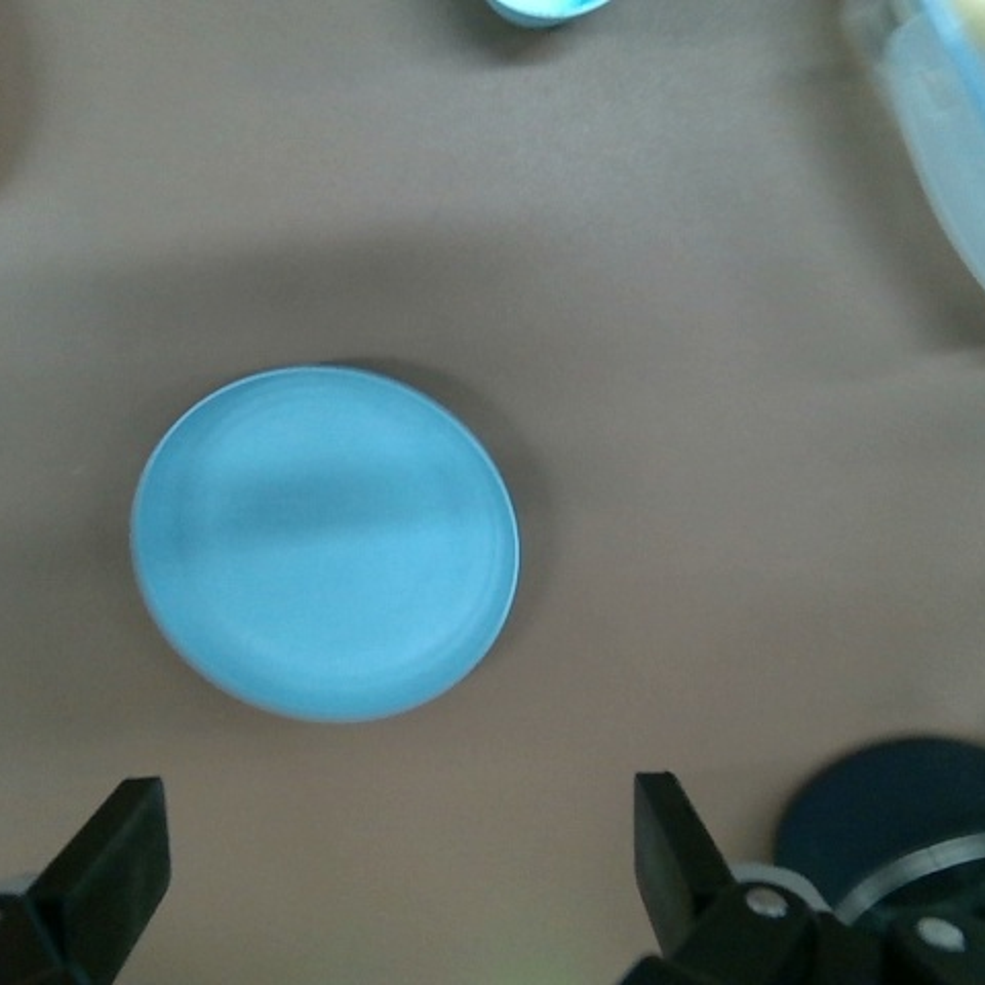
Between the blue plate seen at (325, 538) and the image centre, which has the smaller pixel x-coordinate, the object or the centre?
The object.
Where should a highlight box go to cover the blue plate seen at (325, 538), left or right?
Left.
